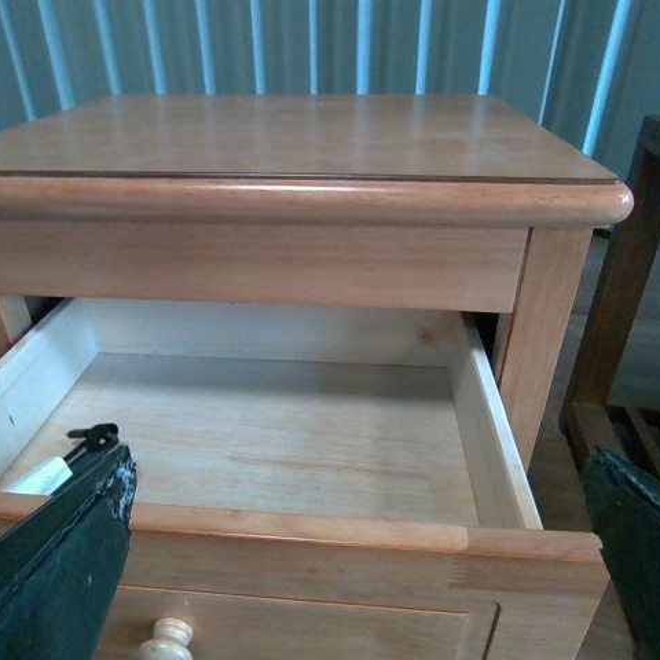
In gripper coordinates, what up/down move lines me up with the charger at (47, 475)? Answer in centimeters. Move the gripper 17.5 centimeters down.
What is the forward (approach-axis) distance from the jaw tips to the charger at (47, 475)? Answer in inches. It's 6.9 inches.
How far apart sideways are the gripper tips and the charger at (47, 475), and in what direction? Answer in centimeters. About 16.9 centimeters to the left, I think.
